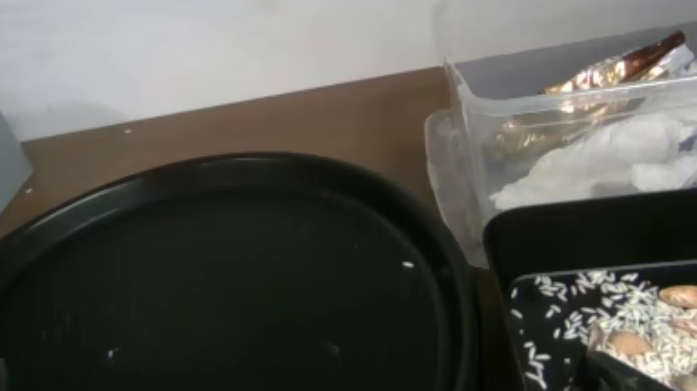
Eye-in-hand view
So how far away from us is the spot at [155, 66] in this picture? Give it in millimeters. 594
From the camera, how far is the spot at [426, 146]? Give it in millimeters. 462
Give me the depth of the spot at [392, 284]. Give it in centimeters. 35.0
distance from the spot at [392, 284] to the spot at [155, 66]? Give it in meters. 0.381
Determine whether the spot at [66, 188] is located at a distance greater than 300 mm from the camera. Yes
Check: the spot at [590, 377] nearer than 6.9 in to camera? Yes
